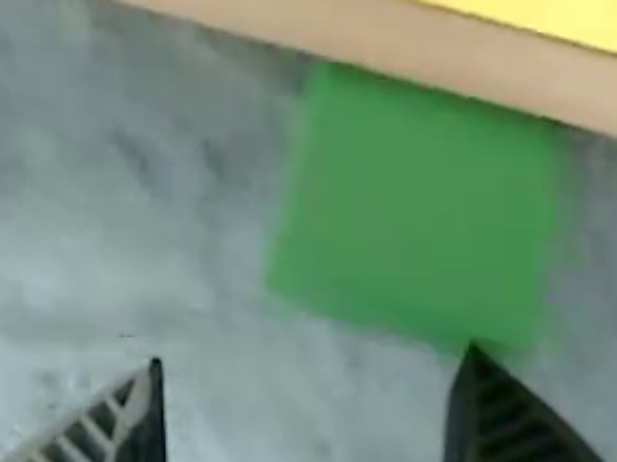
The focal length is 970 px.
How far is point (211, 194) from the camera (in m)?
0.139
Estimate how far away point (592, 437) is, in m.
0.147
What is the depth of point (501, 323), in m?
0.130
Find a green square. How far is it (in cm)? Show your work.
Position in the image: (415, 207)
Edge pixels: (388, 330), (451, 98)
Size in the image = √((451 − 388)² + (330 − 98)²) = 240 px
Actual size ≈ 3.2 cm
Depth = focal length × actual size / size in the image = 970 × 3.2 / 240 = 12.9 cm
